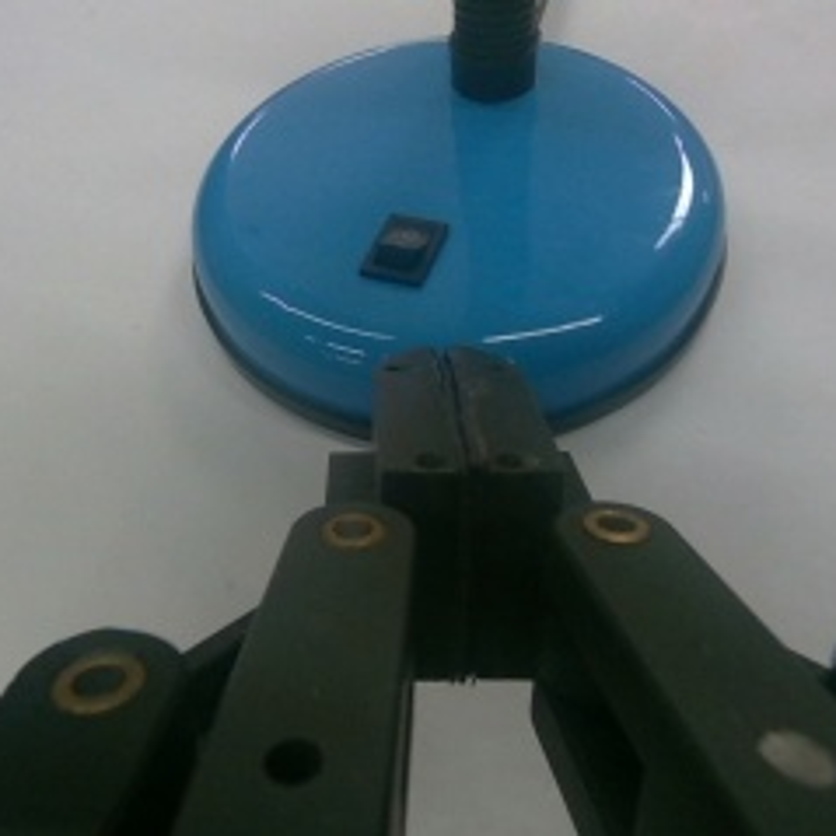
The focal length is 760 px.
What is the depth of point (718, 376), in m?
0.182
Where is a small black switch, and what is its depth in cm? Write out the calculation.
Location: (407, 243)
Edges: (379, 238), (433, 263)
Span in pixels = √((433 − 379)² + (263 − 238)²) = 60 px
True span ≈ 1.4 cm
Distance = focal length × true span / span in pixels = 760 × 1.4 / 60 = 17.7 cm
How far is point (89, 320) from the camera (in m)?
0.212
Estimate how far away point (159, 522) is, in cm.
17.3
